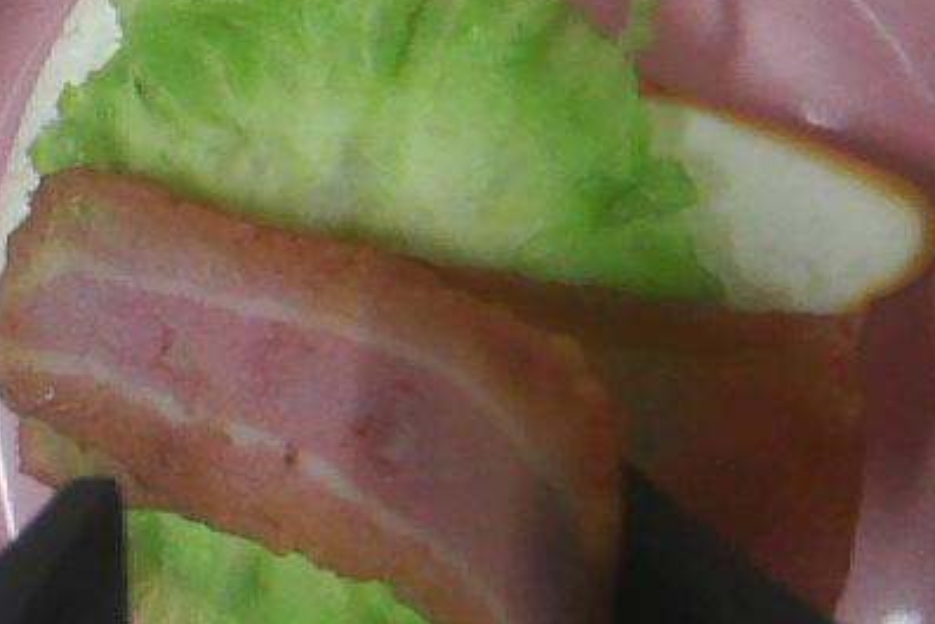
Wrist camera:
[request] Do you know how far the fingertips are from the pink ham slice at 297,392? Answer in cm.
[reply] 3.7
